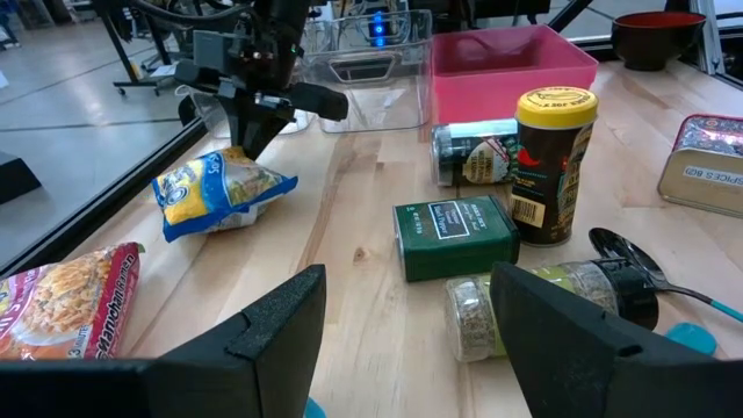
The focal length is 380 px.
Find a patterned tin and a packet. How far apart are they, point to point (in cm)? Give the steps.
Patterned tin: pixel (700, 185), depth ≈ 28.9 cm
Packet: pixel (215, 193), depth ≈ 31.6 cm
Difference in the image plane ≈ 38.8 cm
Depth difference = 31.6 − 28.9 = 2.7 cm
Total distance = √(difference in the image plane² + depth difference²) = √(38.8² + 2.7²) = 38.9 cm
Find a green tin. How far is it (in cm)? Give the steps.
Pixel: (457, 233)
Opposite edges: (398, 244), (517, 229)
Apparent size = √((517 − 398)² + (244 − 229)²) = 120 px
Real size ≈ 8.2 cm
Distance from the camera = focal length × real size ÷ apparent size = 380 × 8.2 ÷ 120 = 26.0 cm
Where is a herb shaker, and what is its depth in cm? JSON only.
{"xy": [607, 282], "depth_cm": 19.5}
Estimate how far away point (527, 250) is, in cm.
28.3
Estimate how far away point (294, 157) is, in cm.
46.2
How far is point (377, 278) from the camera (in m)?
0.28
